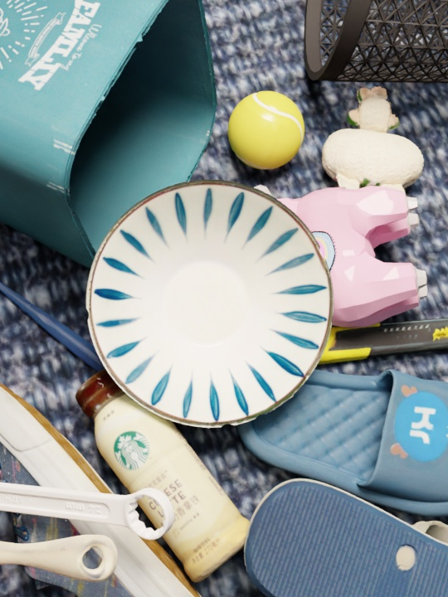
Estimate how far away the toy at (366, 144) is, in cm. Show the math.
Edges: (374, 86), (374, 185)
Real size ≈ 8.5 cm
Size in pixels = 185 − 86 = 99 px
Focal length ≈ 760 px
Distance = focal length × real size ÷ size in pixels = 760 × 8.5 ÷ 99 = 65.3 cm
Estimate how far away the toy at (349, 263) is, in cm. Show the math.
Edges: (277, 199), (416, 199)
Real size ≈ 11.0 cm
Size in pixels = 416 − 277 = 139 px
Distance = focal length × real size ÷ size in pixels = 760 × 11.0 ÷ 139 = 60.1 cm
